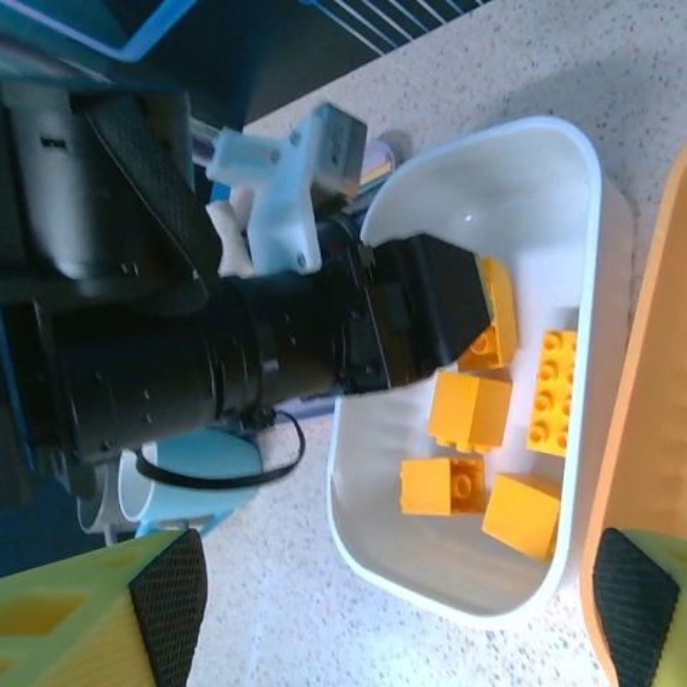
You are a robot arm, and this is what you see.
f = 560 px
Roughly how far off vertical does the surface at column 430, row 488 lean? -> 88°
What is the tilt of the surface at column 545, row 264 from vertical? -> 88°
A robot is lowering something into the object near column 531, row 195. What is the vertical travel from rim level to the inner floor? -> 6.3 cm
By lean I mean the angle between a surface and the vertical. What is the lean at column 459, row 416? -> 87°
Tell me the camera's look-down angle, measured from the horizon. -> 37°
